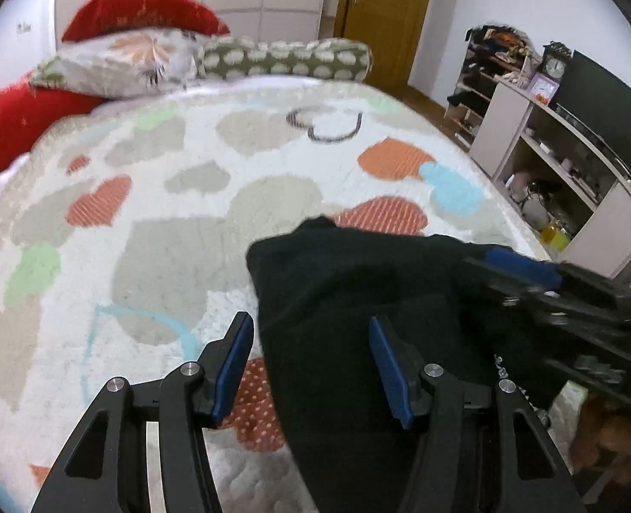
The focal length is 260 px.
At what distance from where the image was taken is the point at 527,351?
4.80 inches

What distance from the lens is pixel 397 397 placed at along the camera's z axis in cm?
7.3

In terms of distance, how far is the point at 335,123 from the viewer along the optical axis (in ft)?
1.143

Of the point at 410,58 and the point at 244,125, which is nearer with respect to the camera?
the point at 244,125

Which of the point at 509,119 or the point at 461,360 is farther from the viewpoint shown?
the point at 509,119

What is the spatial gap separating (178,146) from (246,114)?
115 millimetres

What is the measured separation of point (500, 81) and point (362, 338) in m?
1.725

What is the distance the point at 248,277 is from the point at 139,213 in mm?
134

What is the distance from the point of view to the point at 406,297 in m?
0.137

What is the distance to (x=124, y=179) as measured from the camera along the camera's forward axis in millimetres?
236

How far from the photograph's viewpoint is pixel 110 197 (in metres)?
0.216

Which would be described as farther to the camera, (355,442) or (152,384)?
(355,442)

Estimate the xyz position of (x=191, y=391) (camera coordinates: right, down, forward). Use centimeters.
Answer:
(-3.7, 4.1, 6.6)

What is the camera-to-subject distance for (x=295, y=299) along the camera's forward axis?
13.1cm

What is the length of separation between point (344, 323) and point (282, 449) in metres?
0.080

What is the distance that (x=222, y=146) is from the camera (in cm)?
28.8

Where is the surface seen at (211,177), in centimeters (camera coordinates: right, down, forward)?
(-10.6, -8.1, 24.7)
